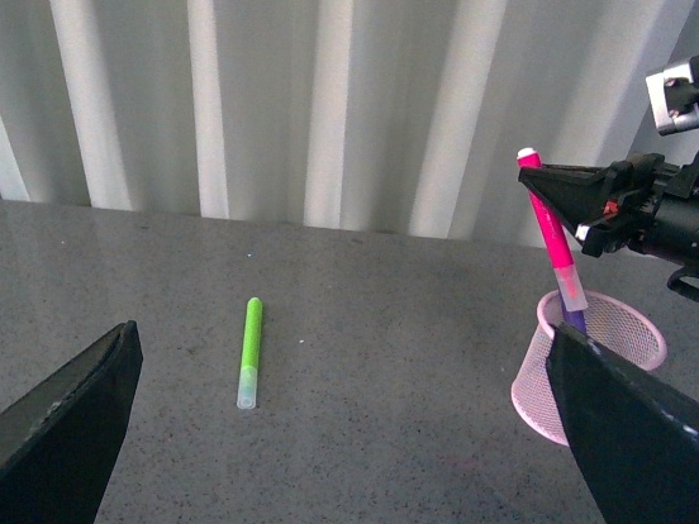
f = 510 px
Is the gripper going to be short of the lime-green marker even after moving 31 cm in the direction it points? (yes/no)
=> no
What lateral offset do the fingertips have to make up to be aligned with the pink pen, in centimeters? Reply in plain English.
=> Maybe 20.6 cm to the right.
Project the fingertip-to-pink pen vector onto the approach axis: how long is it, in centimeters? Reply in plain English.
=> The pink pen: 23.2 cm.
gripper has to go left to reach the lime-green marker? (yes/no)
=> yes
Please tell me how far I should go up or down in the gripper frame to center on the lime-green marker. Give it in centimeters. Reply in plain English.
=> Around 26.1 cm down, I think.
